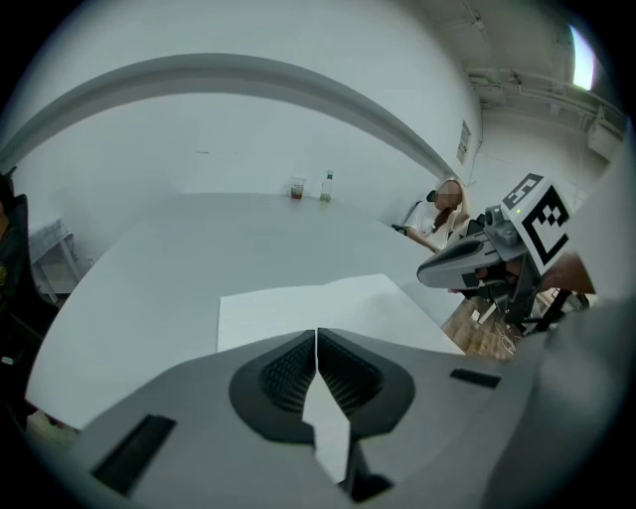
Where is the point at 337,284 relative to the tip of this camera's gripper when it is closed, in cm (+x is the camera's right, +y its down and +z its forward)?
(2.6, -0.5, 13.5)

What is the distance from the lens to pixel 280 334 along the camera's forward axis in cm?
15.4

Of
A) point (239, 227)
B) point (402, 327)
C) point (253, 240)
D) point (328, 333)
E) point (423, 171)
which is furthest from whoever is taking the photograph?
point (423, 171)

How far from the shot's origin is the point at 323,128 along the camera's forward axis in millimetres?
783

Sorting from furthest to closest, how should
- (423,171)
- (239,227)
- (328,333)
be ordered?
1. (423,171)
2. (239,227)
3. (328,333)

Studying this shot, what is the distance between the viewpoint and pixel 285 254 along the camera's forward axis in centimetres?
29.7

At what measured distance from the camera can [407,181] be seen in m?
1.316

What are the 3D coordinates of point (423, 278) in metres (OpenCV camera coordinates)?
(0.139, 0.030, 0.170)

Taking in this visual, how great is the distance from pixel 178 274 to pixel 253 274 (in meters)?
0.126

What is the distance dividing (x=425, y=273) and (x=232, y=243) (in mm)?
351

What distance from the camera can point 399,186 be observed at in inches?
51.26

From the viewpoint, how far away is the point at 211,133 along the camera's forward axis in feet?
1.816

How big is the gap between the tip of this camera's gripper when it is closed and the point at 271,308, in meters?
0.098

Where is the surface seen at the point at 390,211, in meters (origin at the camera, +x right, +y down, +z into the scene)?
(0.745, -0.454, 1.413)

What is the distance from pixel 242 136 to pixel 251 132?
0.053m

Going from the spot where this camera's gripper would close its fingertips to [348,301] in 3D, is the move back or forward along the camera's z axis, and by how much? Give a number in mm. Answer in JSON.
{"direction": "forward", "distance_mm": 106}

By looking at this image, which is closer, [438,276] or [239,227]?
[438,276]

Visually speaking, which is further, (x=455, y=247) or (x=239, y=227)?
(x=239, y=227)

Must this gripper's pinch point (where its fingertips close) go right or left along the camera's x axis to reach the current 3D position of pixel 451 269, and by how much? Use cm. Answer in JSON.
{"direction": "right", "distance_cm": 14.1}

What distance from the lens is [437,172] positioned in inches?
57.84

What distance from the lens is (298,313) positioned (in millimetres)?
183

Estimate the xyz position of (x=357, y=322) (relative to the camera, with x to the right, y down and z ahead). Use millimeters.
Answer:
(53, 88, 186)

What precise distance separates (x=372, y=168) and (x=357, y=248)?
102.8cm

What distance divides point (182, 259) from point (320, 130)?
1.007 m

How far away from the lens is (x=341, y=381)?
2.86 inches

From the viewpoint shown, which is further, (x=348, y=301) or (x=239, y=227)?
(x=239, y=227)

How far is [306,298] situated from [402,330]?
144 mm
